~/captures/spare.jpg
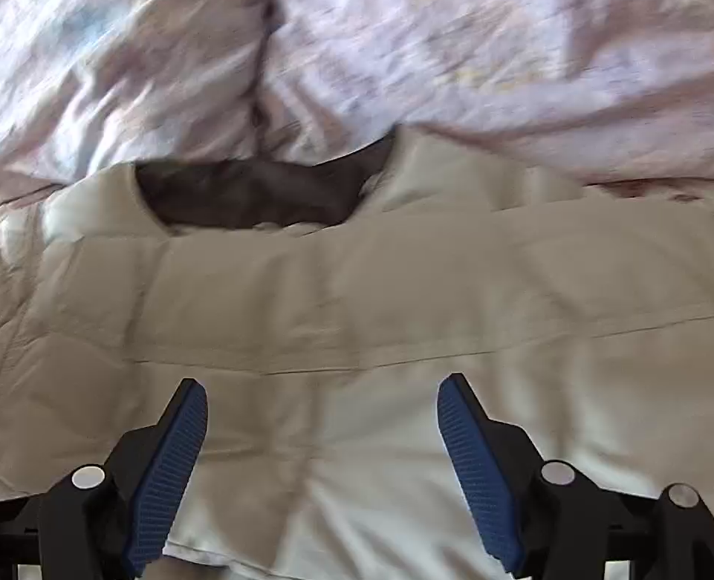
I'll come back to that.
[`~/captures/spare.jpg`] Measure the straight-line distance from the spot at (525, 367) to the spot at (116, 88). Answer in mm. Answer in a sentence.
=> The actual distance between the spot at (525, 367) and the spot at (116, 88) is close to 333 millimeters.
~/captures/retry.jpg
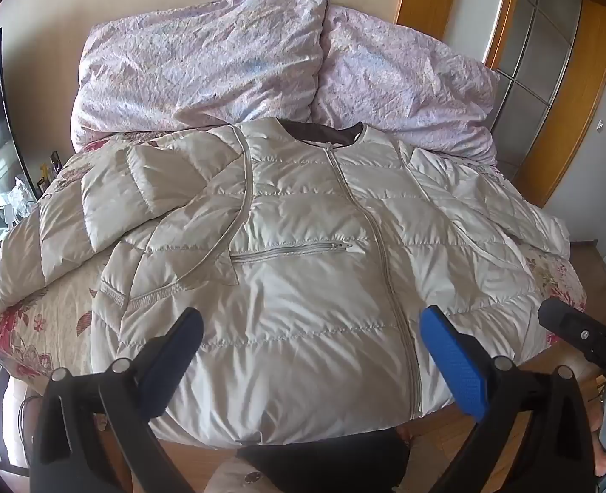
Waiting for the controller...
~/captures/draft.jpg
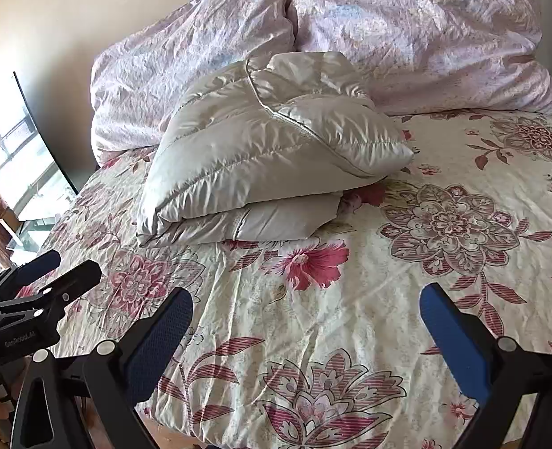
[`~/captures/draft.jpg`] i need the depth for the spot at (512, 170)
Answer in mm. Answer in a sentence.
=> Looking through the camera, the spot at (512, 170) is about 262 millimeters away.
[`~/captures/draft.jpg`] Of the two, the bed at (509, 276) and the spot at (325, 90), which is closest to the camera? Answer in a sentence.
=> From the camera's viewpoint, the closer of the bed at (509, 276) and the spot at (325, 90) is the bed at (509, 276).
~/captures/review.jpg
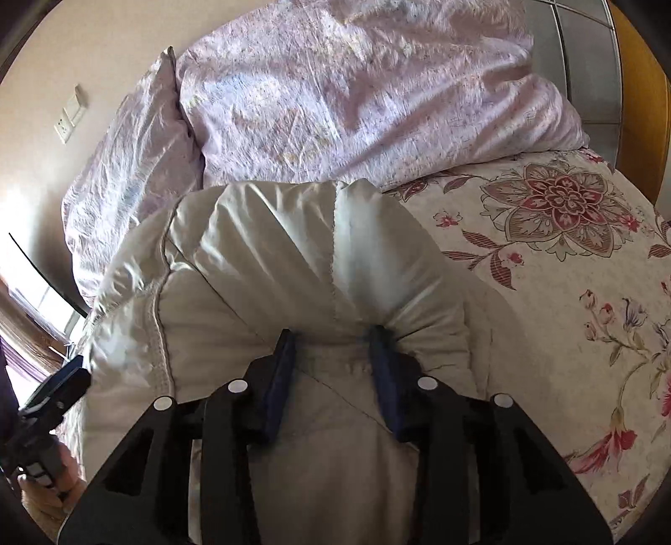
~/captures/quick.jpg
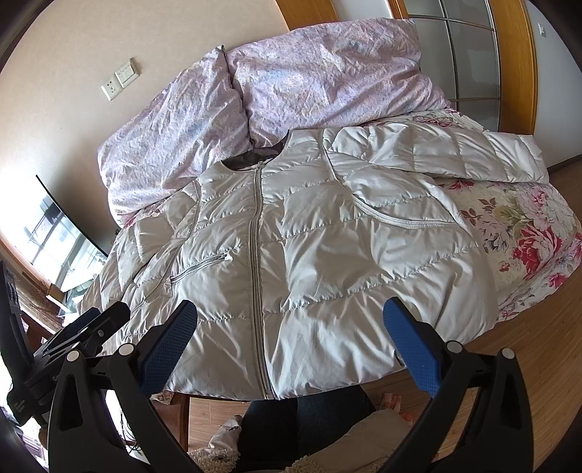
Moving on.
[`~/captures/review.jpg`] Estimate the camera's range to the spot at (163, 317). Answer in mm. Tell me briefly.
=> The depth of the spot at (163, 317) is 108 millimeters.
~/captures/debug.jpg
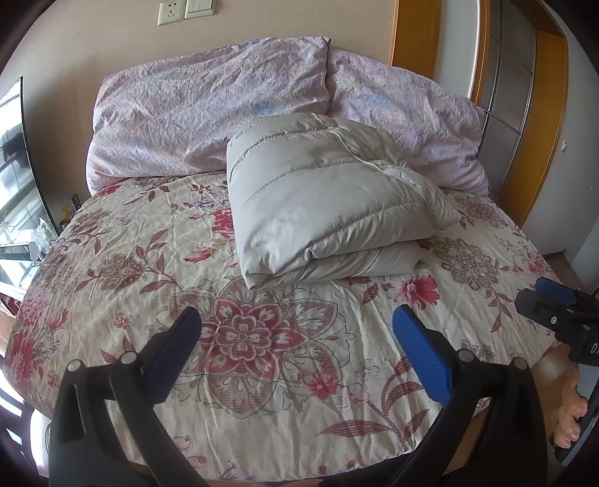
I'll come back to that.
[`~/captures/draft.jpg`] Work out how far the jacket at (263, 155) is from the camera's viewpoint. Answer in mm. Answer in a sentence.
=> The camera sees the jacket at (263, 155) at a depth of 249 millimeters.
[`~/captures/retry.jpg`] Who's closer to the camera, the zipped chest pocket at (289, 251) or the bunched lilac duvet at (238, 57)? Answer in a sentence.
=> Of the zipped chest pocket at (289, 251) and the bunched lilac duvet at (238, 57), the one in front from the camera's view is the zipped chest pocket.
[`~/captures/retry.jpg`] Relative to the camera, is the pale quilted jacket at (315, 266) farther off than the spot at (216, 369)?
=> Yes
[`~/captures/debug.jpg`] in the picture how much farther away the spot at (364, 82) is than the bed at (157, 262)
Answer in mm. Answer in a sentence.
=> Relative to the bed at (157, 262), the spot at (364, 82) is further back by 168 millimeters.
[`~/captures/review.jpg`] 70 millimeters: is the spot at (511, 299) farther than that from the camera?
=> Yes
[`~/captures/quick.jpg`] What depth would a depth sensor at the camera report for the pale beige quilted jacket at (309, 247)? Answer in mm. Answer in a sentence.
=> The z-distance from the camera to the pale beige quilted jacket at (309, 247) is 271 millimeters.
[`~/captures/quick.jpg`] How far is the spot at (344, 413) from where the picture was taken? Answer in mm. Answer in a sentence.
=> The estimated depth of the spot at (344, 413) from the camera is 292 millimeters.
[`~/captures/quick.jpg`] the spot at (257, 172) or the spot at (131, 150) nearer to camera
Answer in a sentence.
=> Between the spot at (257, 172) and the spot at (131, 150), the one closer to the camera is the spot at (257, 172).
